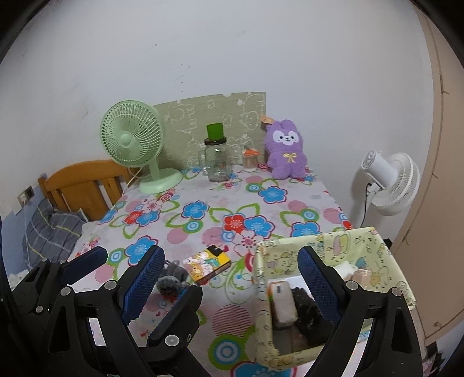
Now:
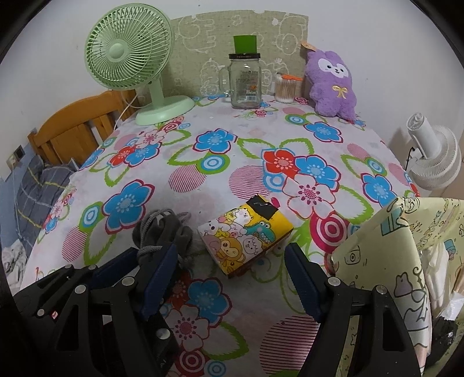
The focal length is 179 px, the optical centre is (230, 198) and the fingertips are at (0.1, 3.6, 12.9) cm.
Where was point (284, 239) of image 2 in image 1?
[226, 266]
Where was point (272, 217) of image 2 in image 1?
[219, 255]
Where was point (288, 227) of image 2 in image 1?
[227, 260]
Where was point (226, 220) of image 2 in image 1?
[196, 257]
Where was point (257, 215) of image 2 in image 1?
[212, 254]
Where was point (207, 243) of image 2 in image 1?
[186, 267]
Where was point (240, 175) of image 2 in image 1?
[208, 233]
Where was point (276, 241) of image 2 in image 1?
[220, 266]
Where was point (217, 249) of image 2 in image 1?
[190, 270]
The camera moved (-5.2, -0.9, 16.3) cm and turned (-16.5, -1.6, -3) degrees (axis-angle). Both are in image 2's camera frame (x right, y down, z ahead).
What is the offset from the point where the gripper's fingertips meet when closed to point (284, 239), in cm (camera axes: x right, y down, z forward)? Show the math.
Same point in image 1: (226, 266)
Lens distortion: small
With the camera's turn undone = (226, 266) rotated by (16.5, 1.6, 3) degrees = (229, 211)
Shift in x = 229 - 284 = -55 px
Pixels from centre = 229 - 230 = -1 px
Depth = (focal length * move right - pixels from centre * move ahead) / shift = (179 * (-5.2) - (-1) * 16.3) / (-55) = (-930.8 - (-16.3)) / (-55) = -914.5 / (-55) = 16.6 cm
Right of the camera ~ 5.3 cm
Down from the camera ~ 3.9 cm
Offset = (right, down, depth) - fingertips = (5.3, 3.9, 16.6) - (0.1, 3.6, 12.9) = (5.2, 0.3, 3.7) cm
Is that point where the fingertips would close? no
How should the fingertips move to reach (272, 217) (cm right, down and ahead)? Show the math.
Same point in image 1: (219, 255)
Lens distortion: small
With the camera's turn undone = (219, 255) rotated by (16.5, 1.6, 3) degrees = (223, 201)
Shift in x = 223 - 272 = -49 px
Pixels from centre = 223 - 230 = -7 px
Depth = (focal length * move right - pixels from centre * move ahead) / shift = (179 * (-5.2) - (-7) * 16.3) / (-49) = (-930.8 - (-114.1)) / (-49) = -816.7 / (-49) = 16.7 cm
Right of the camera = (x - centre x) * depth / focal length = (272 - 230) * 16.7 / 179 = 3.9 cm
Down from the camera = (y - centre y) * depth / focal length = (217 - 198) * 16.7 / 179 = 1.8 cm
Offset = (right, down, depth) - fingertips = (3.9, 1.8, 16.7) - (0.1, 3.6, 12.9) = (3.8, -1.8, 3.8) cm
Is that point where the fingertips would close? no
